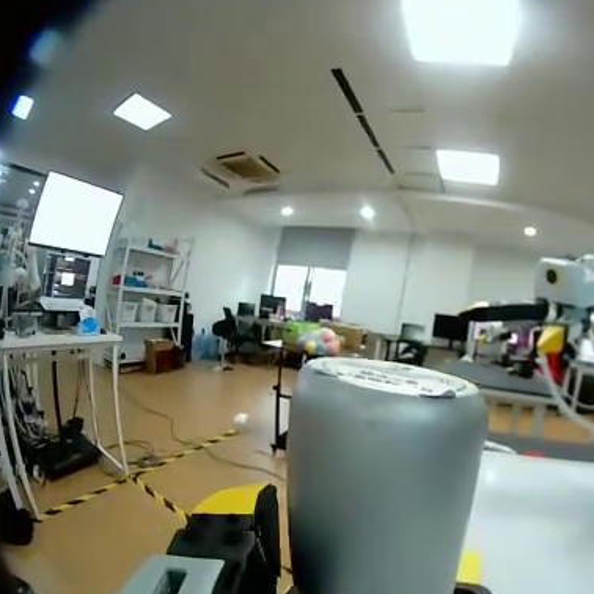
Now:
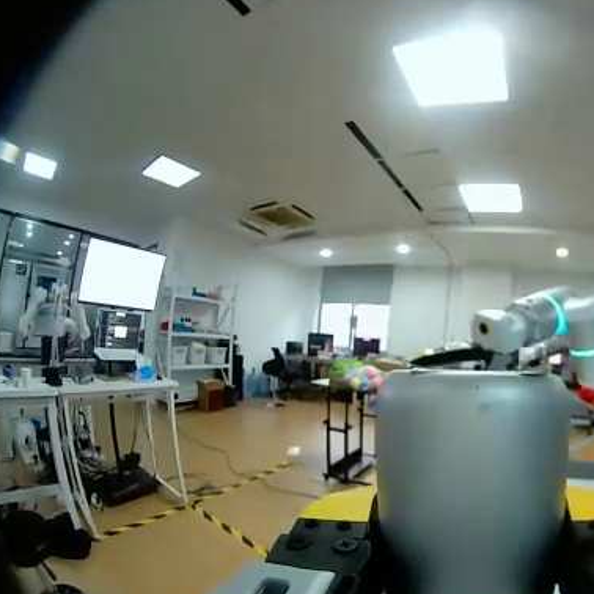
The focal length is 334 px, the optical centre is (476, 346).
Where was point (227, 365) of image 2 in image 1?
[176, 324]
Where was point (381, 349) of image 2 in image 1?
[333, 315]
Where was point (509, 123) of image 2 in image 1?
[504, 91]
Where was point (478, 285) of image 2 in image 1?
[440, 256]
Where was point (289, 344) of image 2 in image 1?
[241, 305]
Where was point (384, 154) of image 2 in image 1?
[365, 109]
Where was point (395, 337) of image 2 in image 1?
[349, 303]
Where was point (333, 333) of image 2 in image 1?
[286, 297]
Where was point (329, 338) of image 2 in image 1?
[281, 301]
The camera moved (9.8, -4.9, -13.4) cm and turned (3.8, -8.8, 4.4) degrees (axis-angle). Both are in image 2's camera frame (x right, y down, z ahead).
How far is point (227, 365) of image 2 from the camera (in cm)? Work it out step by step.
Match in image 1: (176, 324)
Lens distortion: too large to triangulate
Depth ≈ 373.3 cm
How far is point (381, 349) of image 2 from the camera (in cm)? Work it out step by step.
Match in image 1: (333, 315)
Lens distortion: too large to triangulate
Depth ≈ 521.5 cm
